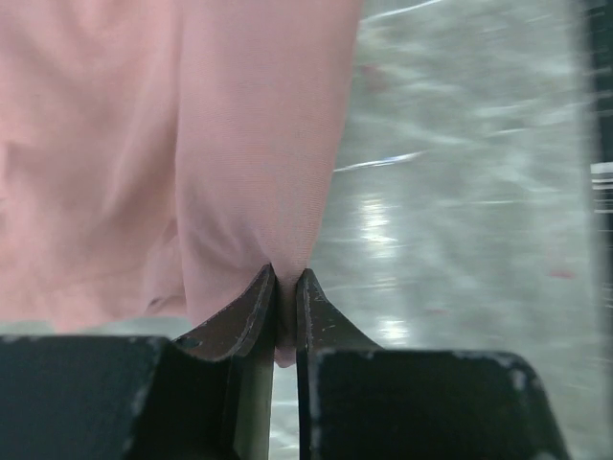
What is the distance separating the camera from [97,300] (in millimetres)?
216

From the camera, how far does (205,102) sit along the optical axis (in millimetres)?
162

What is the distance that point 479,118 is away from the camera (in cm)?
22.1

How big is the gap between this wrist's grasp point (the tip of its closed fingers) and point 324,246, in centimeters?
7.5

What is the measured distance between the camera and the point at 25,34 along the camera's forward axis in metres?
0.19

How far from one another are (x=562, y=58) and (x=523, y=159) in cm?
6.3

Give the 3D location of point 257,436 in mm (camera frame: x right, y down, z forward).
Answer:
(-10, 43, 79)

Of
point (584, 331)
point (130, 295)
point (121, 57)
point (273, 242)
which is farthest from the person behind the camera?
point (584, 331)

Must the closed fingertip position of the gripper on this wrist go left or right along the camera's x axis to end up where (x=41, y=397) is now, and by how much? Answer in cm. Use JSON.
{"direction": "left", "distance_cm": 1.6}

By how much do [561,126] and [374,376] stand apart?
10.15 inches

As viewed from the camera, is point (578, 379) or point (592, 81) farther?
point (578, 379)

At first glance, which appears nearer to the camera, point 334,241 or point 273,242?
point 273,242

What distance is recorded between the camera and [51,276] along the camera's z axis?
21.2 cm

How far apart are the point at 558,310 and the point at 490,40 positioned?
0.17m

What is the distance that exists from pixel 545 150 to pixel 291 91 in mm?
168

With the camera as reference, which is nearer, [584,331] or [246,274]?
[246,274]

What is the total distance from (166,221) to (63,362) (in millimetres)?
187

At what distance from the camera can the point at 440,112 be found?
0.22 meters

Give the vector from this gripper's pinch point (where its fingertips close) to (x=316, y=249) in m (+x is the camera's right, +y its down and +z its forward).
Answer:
(0.013, -0.008, 0.072)

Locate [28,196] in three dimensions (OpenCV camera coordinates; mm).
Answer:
(-154, -20, 206)

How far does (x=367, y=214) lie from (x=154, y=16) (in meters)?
0.15

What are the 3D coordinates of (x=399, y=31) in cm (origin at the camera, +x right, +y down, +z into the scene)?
(5.3, -11.4, 21.0)

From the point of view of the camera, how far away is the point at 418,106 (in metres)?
0.22

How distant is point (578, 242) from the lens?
0.778 ft

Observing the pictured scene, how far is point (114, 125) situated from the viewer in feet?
0.66

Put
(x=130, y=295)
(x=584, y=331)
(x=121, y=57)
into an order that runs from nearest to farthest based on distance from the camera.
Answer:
1. (x=121, y=57)
2. (x=130, y=295)
3. (x=584, y=331)

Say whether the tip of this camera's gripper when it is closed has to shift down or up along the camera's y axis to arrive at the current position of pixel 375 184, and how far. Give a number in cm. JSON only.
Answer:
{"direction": "up", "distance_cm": 4.6}
